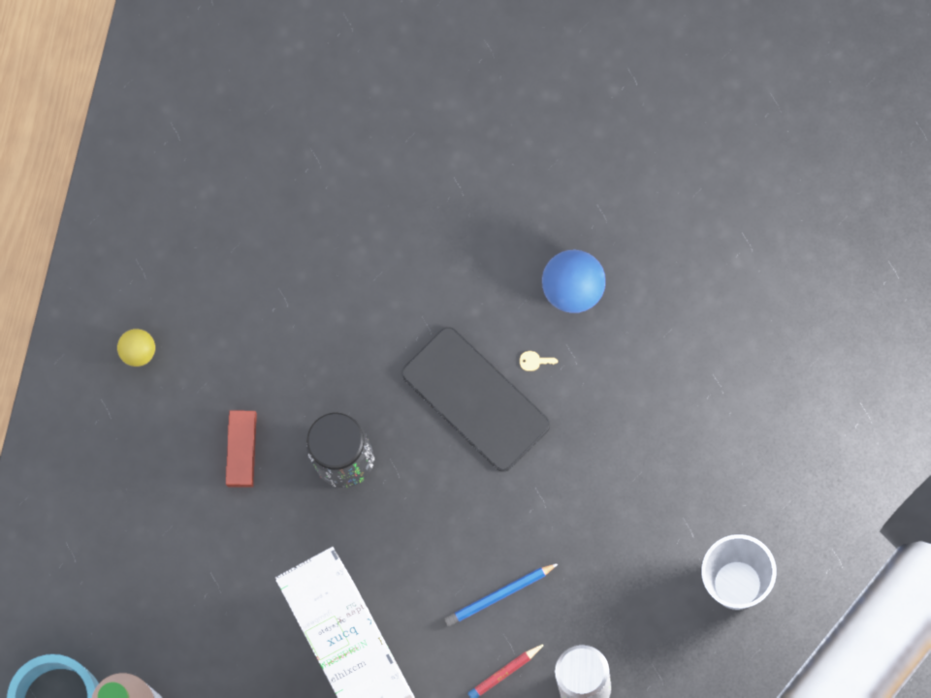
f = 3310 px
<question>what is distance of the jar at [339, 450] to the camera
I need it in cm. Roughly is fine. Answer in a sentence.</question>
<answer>The jar at [339, 450] sits about 339 centimetres away.</answer>
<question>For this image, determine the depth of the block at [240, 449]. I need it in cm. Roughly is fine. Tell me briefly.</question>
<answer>349 centimetres or so.</answer>
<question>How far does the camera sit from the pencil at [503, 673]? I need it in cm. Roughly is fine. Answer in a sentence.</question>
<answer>The pencil at [503, 673] sits about 342 centimetres away.</answer>
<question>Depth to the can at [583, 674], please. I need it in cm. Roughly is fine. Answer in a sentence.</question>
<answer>That's 329 centimetres.</answer>
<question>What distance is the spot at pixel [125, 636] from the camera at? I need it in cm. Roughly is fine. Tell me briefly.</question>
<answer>Roughly 346 centimetres from the viewpoint.</answer>
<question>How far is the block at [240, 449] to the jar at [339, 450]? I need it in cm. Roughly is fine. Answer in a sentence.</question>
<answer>It's about 15 centimetres.</answer>
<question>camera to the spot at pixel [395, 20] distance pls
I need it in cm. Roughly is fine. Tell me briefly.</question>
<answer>360 centimetres or so.</answer>
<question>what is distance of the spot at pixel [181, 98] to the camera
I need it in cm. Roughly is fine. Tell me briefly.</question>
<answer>Estimated at 360 centimetres.</answer>
